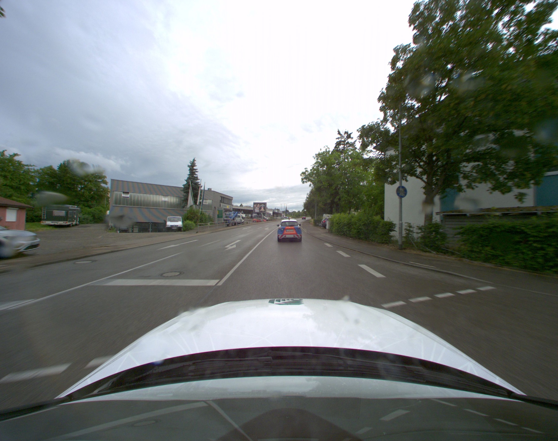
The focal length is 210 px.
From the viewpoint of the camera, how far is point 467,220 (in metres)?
9.47

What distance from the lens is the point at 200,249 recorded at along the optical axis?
10813 mm

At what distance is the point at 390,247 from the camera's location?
1055 centimetres

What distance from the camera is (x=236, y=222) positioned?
36491 mm

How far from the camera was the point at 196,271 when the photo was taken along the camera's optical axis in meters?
6.43

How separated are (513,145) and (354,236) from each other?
932 cm

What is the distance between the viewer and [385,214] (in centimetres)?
1730

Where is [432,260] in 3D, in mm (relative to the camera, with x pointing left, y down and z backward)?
(-5270, 1444, -7345)

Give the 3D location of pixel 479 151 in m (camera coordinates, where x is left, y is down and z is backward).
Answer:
(-7.78, -2.65, -8.24)

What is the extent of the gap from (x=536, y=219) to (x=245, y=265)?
370 inches

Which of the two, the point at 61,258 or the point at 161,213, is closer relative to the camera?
the point at 61,258

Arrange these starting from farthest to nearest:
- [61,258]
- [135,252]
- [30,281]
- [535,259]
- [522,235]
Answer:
[135,252] > [61,258] > [522,235] > [535,259] > [30,281]

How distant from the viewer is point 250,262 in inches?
296

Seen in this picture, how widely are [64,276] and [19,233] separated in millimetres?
5778

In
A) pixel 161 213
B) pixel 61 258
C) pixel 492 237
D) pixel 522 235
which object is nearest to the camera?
pixel 522 235

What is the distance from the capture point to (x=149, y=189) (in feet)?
124

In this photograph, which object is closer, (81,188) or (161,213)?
(161,213)

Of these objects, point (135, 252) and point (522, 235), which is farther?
point (135, 252)

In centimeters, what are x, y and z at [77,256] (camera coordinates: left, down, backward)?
(842, 152, -856)

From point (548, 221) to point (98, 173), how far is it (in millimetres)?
66410

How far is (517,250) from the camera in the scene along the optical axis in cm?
658

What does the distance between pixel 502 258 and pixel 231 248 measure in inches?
427

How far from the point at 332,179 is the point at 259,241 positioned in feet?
86.6
